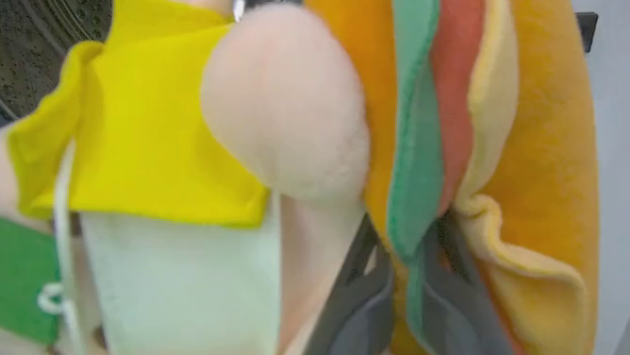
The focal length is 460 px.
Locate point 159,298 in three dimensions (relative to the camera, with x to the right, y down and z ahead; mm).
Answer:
(-33, 26, 109)

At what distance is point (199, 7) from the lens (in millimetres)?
116

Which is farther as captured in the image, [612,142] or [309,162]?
[612,142]

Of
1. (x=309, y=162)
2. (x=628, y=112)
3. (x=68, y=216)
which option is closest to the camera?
(x=309, y=162)

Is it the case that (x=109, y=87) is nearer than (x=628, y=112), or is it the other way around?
(x=109, y=87)

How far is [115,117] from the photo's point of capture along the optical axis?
0.356ft

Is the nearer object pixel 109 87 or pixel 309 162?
pixel 309 162

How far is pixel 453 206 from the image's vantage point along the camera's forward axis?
0.089 metres

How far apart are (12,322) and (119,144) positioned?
0.044 m

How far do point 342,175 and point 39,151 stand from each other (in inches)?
2.53

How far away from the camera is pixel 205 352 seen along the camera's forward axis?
10.8 cm

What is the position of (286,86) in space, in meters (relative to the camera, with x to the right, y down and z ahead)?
(-0.005, -0.016, 0.084)

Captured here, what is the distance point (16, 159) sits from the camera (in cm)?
10.5

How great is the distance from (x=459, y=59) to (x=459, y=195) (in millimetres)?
26

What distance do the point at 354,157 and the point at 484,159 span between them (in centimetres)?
2.5

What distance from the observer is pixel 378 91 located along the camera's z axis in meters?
0.084

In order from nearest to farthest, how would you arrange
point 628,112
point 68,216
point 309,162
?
1. point 309,162
2. point 68,216
3. point 628,112

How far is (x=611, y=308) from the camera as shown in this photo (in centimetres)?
32.7

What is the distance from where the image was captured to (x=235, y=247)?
101mm

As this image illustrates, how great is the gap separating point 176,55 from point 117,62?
0.013m

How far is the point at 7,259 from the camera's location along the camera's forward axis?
0.355ft

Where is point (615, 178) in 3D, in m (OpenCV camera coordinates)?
(0.187, 0.001, 0.259)
